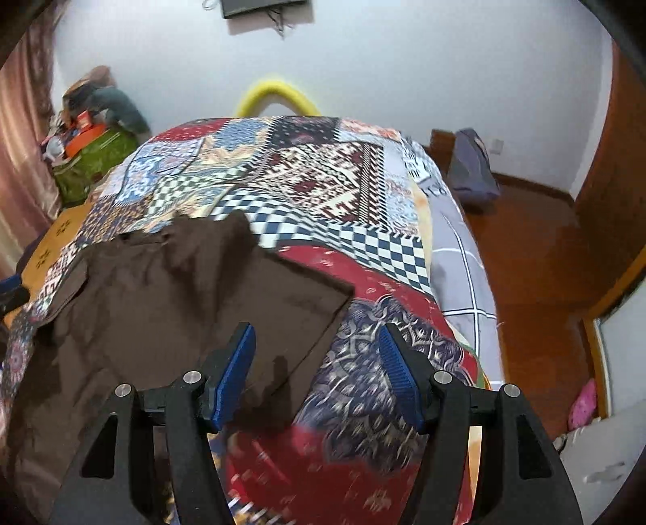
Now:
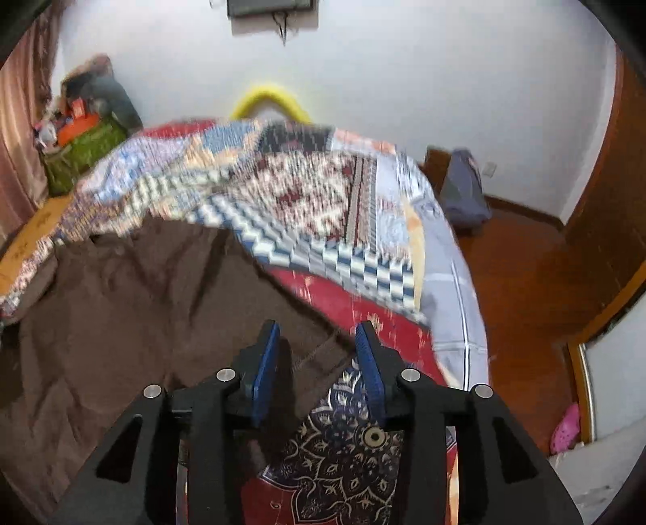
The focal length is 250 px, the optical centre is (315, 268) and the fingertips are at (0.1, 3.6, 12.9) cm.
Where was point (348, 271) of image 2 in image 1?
[363, 248]
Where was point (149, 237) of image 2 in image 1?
[181, 233]
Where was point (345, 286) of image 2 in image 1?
[360, 262]
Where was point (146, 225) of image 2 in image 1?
[174, 222]
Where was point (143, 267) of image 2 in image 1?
[177, 260]
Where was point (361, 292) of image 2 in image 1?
[375, 267]
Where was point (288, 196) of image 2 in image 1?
[304, 185]
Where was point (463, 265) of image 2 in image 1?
[469, 239]
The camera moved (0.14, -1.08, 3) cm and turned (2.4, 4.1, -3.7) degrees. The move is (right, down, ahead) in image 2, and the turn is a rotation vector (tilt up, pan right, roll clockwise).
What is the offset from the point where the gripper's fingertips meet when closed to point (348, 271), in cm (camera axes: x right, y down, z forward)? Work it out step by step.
Match in image 1: (363, 248)
Lens distortion: small
Without the rotation = (363, 248) rotated by (-2.4, -4.1, 3.7) degrees = (345, 261)
Shift in y = 261 - 271 = -10 px
Pixels from centre = 261 - 268 = -7 px
Depth = (focal length * move down - pixels from centre * move ahead) / shift = (250 * (-1.08) - (-7) * 3) / (-10) = (-270 - (-21)) / (-10) = -249 / (-10) = 24.9 cm
Right of the camera = (x - centre x) * depth / focal length = (348 - 315) * 24.9 / 250 = 3.3 cm
Down from the camera = (y - centre y) * depth / focal length = (271 - 268) * 24.9 / 250 = 0.3 cm
Offset = (right, down, depth) - fingertips = (3.3, 0.3, 24.9) - (0.1, 3.6, 12.9) = (3.2, -3.3, 12.0) cm
Between the fingers? no
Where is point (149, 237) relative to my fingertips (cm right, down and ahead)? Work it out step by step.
Match in image 1: (181, 233)
Lens distortion: too large to triangulate
Estimated depth: about 19.0 cm
Right of the camera: about -15.2 cm
Down from the camera: about -2.8 cm
Offset = (right, down, depth) - fingertips = (-15.2, -2.8, 19.0) - (0.1, 3.6, 12.9) = (-15.3, -6.4, 6.1) cm
Between the fingers? no
